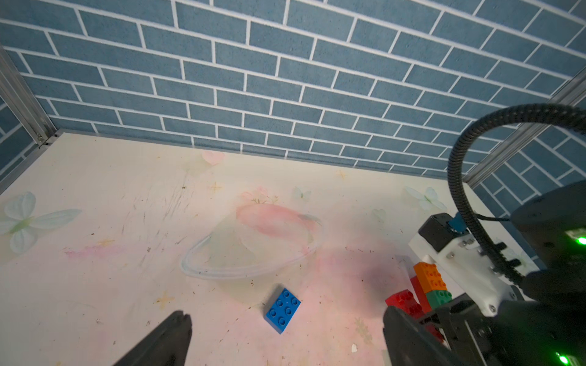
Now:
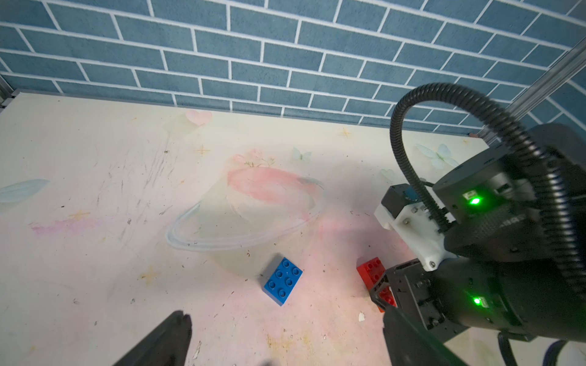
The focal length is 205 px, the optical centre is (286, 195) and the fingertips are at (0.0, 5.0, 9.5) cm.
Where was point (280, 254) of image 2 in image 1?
[281, 285]
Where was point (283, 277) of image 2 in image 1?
[283, 306]
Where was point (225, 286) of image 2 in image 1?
[230, 313]
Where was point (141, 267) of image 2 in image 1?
[156, 291]
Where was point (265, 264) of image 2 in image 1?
[267, 294]
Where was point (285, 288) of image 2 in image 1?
[285, 316]
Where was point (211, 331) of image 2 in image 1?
[216, 356]
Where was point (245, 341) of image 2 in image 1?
[246, 365]
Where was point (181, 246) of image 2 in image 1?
[193, 274]
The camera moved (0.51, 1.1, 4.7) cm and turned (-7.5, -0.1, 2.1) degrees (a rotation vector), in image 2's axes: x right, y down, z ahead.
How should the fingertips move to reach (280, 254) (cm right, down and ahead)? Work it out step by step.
In image 1: (281, 285)
Lens distortion: small
Corrected for the turn = (281, 285) rotated by (7.5, 0.1, -2.1) degrees = (284, 255)
Parallax in x = 284 − 280 = 4 px, too small to triangulate
Estimated depth ≈ 30.5 cm
Right of the camera ≈ -0.9 cm
Down from the camera ≈ 8.2 cm
From the fingertips = (right, down, depth) − fingertips = (-0.9, 8.2, 30.5) − (0.0, 5.0, 9.5) = (-0.9, 3.2, 21.0) cm
Would the fingertips close on that exact spot? no
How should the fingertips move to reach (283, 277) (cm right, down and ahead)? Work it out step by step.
In image 1: (283, 306)
Lens distortion: small
Corrected for the turn = (283, 306) rotated by (7.5, 0.1, -2.1) degrees = (287, 273)
Parallax in x = 287 − 283 = 4 px, too small to triangulate
Estimated depth ≈ 27.0 cm
Right of the camera ≈ -0.4 cm
Down from the camera ≈ 10.0 cm
From the fingertips = (right, down, depth) − fingertips = (-0.4, 10.0, 27.0) − (0.0, 5.0, 9.5) = (-0.4, 5.0, 17.5) cm
Would the fingertips close on that exact spot? no
